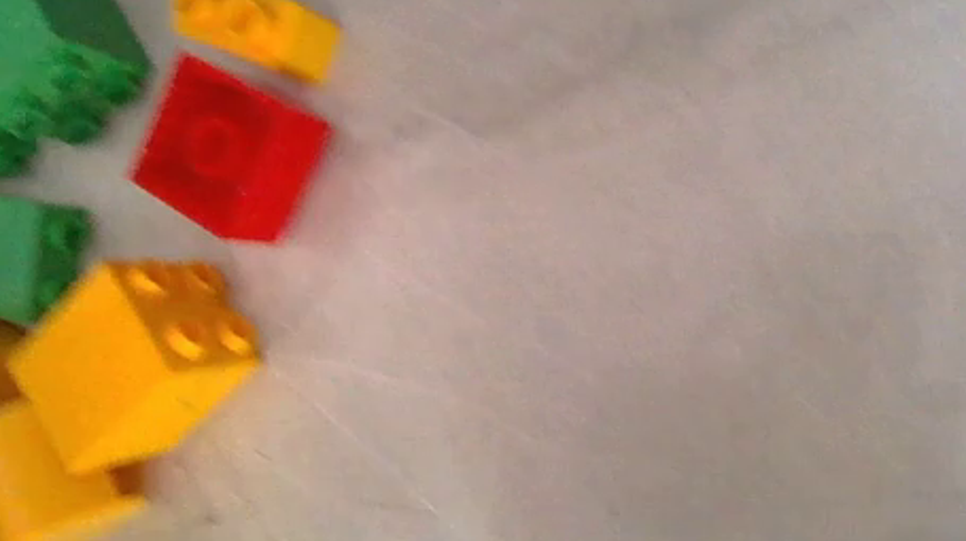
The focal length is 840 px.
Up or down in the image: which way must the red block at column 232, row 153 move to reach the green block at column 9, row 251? down
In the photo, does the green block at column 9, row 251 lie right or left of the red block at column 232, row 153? left
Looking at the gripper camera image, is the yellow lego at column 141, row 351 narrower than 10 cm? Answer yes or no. yes
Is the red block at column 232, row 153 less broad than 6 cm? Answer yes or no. yes
